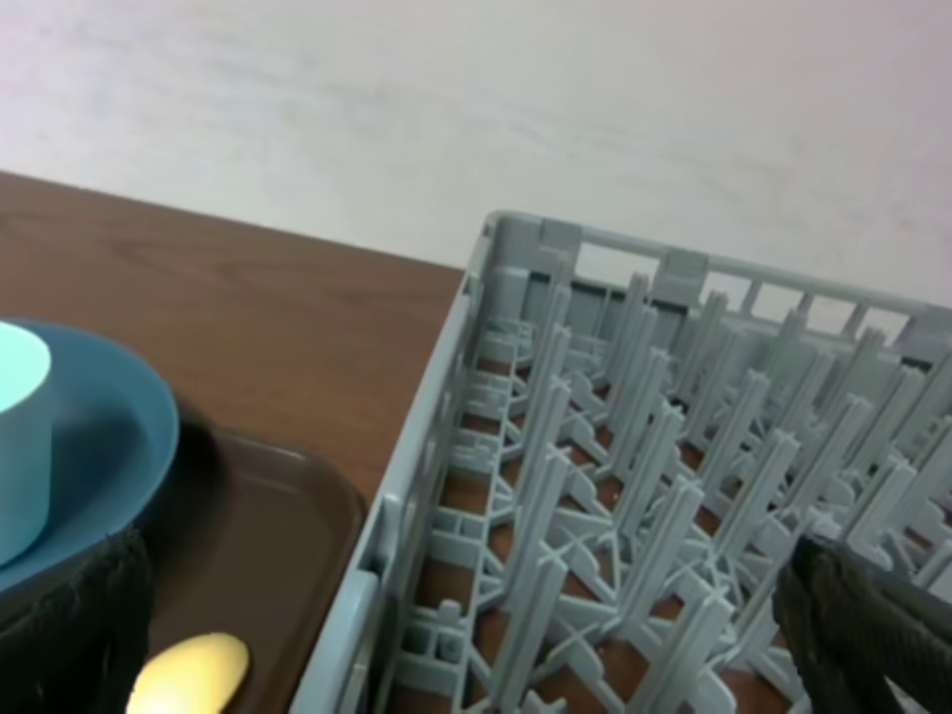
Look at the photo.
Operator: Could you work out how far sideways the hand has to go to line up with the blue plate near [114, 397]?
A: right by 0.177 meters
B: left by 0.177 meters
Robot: B: left by 0.177 meters
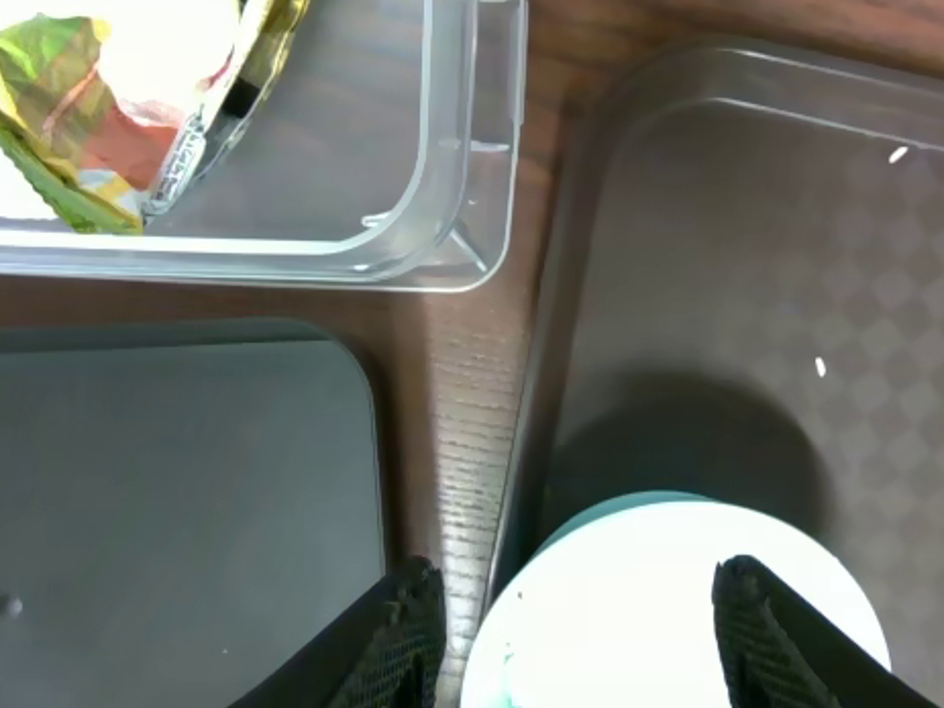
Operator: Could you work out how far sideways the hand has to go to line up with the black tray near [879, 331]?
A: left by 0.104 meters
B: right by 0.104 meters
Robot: B: right by 0.104 meters
